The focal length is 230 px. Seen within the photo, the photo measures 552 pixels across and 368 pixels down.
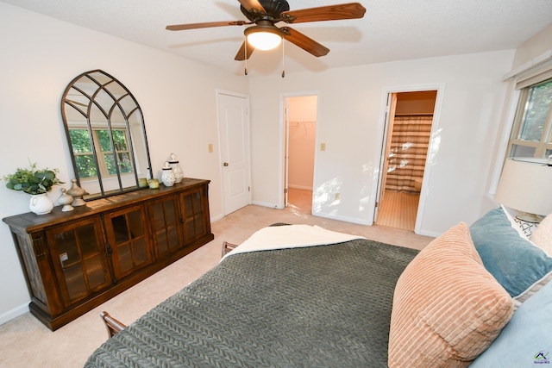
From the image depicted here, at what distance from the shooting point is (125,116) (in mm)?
2393

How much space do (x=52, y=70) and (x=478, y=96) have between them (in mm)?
4364

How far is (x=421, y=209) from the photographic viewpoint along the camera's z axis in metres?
3.29

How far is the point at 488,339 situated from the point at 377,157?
2.99m

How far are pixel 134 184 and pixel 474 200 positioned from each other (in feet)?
13.7

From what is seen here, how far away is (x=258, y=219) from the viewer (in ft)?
12.8

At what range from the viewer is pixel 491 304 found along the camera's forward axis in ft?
2.03

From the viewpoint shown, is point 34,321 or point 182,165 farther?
point 182,165

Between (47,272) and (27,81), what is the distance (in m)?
1.45

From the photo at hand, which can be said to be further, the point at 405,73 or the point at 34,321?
the point at 405,73

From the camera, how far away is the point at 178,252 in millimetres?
2650

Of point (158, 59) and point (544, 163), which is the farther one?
point (158, 59)

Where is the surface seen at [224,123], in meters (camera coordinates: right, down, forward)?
(-0.83, -0.98, 3.73)

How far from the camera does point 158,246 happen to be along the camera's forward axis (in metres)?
2.44

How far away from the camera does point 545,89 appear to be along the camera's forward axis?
7.02 ft

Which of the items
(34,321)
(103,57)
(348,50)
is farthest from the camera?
(348,50)

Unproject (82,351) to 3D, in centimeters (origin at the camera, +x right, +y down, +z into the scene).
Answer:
(-132, 114, 157)

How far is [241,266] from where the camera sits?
1447mm

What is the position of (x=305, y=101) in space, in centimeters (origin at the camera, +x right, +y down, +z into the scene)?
(70, -196, 545)

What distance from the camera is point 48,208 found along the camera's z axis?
1764mm

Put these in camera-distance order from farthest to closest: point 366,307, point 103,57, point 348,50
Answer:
point 348,50, point 103,57, point 366,307

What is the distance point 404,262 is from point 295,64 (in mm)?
2827

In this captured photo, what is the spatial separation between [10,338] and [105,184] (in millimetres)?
1281
